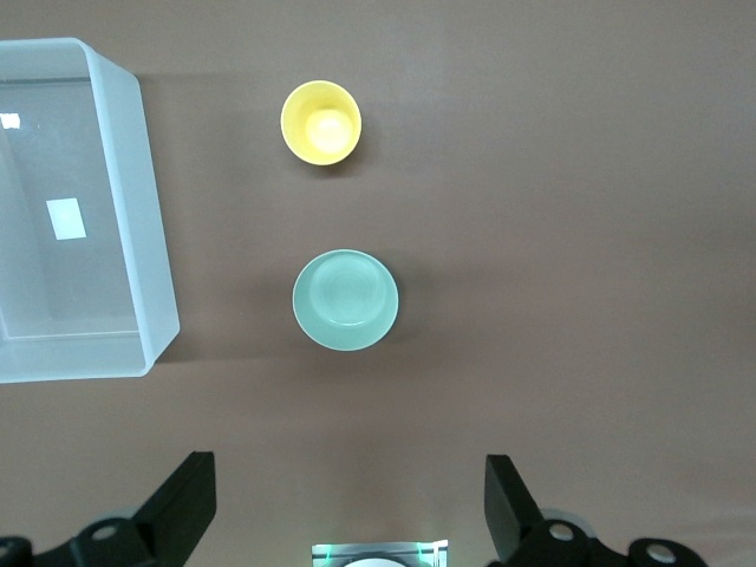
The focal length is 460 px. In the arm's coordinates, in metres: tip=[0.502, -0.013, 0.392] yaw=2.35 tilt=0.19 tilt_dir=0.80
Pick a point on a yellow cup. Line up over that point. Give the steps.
Yellow cup: pixel (321, 121)
Going straight down, the gripper lands at: (370, 247)
Gap right in the image ≈ -0.051 m
Gap up in the image ≈ 0.145 m
Image right, in the arm's axes = (cos(yaw), sin(yaw)) = (cos(2.35), sin(2.35)) = (-0.703, 0.711)
Image up, in the arm's axes = (-sin(yaw), cos(yaw)) = (-0.711, -0.703)
Move = gap right × image right + gap up × image up = -0.051 × (-0.703, 0.711) + 0.145 × (-0.711, -0.703) = (-0.067, -0.138) m
Target = tip + move = (0.502, -0.013) + (-0.067, -0.138) = (0.435, -0.151) m
Length of the move = √((-0.067)² + (-0.138)²) = 0.153 m
Lined up to begin with (within 0.02 m)? 0.153 ≥ 0.02, so no
